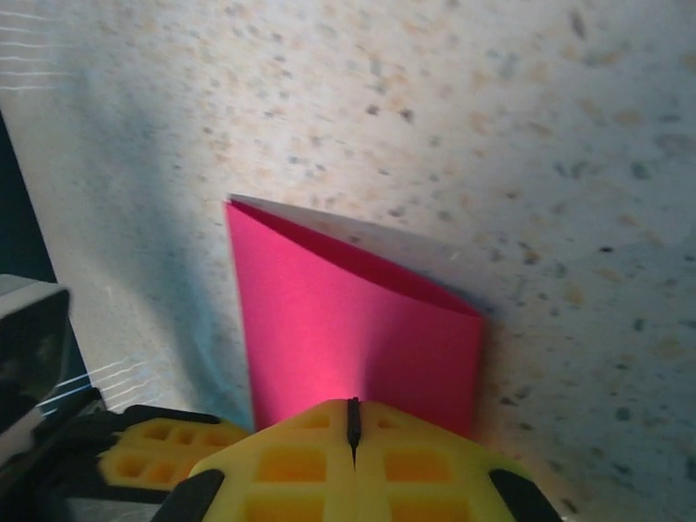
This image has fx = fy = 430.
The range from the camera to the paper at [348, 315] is 10 centimetres.
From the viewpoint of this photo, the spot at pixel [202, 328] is 19 centimetres away.
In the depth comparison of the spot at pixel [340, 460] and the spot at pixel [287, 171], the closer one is the spot at pixel [340, 460].
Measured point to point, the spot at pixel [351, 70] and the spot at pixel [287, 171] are 3 centimetres apart.
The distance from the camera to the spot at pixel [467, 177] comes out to 7 centimetres.
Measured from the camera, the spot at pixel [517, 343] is 7 centimetres away.
